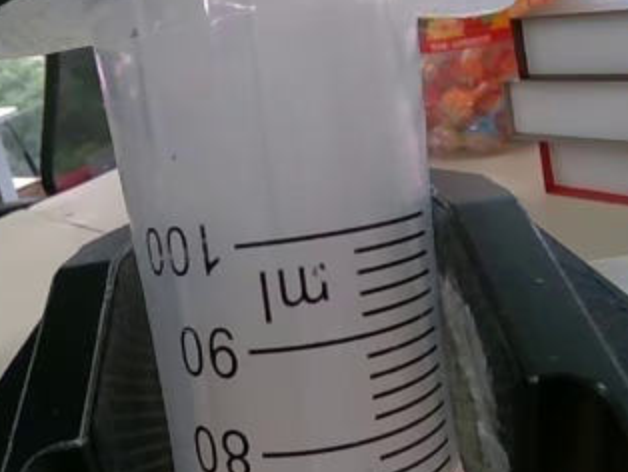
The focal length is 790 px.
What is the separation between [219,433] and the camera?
77 millimetres

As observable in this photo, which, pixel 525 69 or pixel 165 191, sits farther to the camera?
pixel 525 69

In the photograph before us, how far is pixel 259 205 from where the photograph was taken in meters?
0.073

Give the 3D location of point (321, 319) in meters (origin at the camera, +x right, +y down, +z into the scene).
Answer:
(0.001, 0.008, 0.076)

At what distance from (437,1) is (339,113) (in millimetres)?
23

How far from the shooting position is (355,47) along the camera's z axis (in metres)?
0.075

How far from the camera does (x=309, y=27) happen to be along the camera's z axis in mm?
72

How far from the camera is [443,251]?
0.084 m

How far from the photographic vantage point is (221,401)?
0.077 m

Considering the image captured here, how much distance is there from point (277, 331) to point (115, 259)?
21 millimetres

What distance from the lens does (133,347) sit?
7.7 centimetres

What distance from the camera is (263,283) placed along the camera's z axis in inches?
2.92

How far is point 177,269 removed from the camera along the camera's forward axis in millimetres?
76

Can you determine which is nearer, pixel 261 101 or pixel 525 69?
pixel 261 101

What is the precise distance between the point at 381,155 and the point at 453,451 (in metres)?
0.034

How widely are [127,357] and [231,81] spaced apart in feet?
0.091

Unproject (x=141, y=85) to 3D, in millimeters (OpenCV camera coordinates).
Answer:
(-17, -15, 75)

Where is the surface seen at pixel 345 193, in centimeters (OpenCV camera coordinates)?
(0.3, -0.4, 7.5)

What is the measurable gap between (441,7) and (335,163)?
0.089ft

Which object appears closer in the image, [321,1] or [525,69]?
[321,1]

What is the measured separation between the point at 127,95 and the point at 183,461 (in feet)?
0.121
